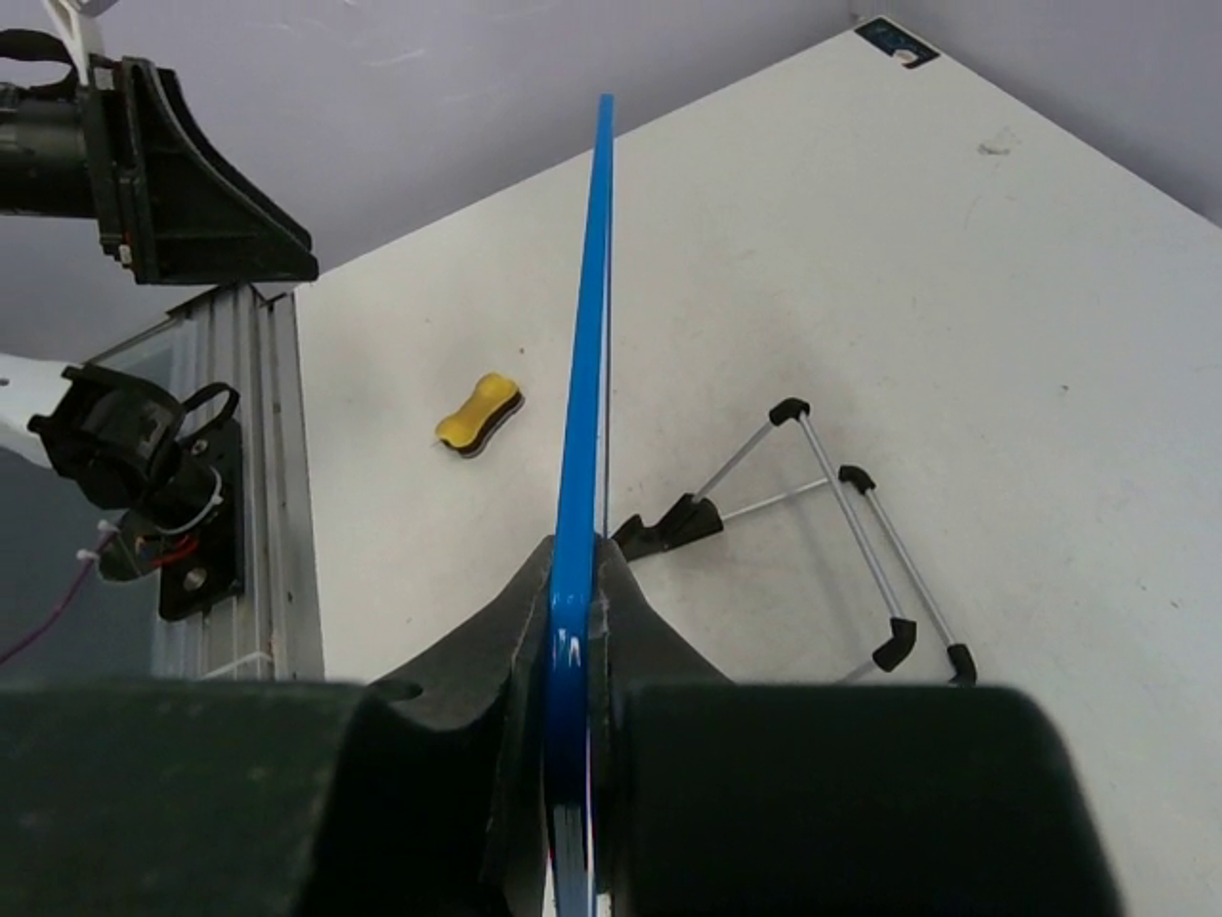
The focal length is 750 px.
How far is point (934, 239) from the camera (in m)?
0.589
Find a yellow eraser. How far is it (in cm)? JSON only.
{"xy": [468, 428], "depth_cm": 58.7}
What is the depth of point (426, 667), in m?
0.085
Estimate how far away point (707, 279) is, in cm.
63.5
